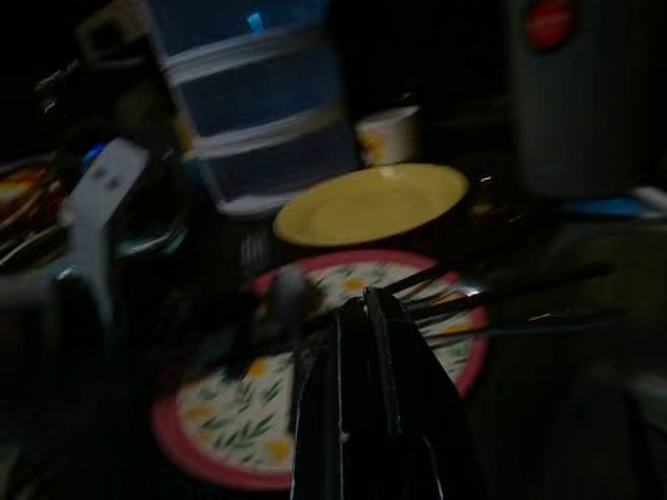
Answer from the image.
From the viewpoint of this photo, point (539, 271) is 36 cm away.
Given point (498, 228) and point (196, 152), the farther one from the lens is point (196, 152).
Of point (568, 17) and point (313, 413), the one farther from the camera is point (568, 17).
